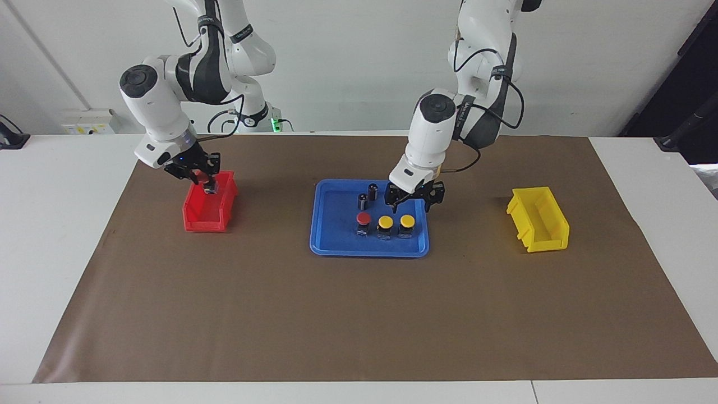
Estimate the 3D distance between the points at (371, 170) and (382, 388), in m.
0.644
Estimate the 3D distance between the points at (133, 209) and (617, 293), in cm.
139.9
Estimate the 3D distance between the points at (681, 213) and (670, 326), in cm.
41.7
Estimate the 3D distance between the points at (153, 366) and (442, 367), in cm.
66.7
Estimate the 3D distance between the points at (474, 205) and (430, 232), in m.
0.185
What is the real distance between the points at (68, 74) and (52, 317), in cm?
139.9
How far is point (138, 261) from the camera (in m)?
0.943
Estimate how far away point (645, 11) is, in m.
1.543
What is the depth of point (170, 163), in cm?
84.9
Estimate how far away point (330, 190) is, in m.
1.093
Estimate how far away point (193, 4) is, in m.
0.729
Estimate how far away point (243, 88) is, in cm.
118.7
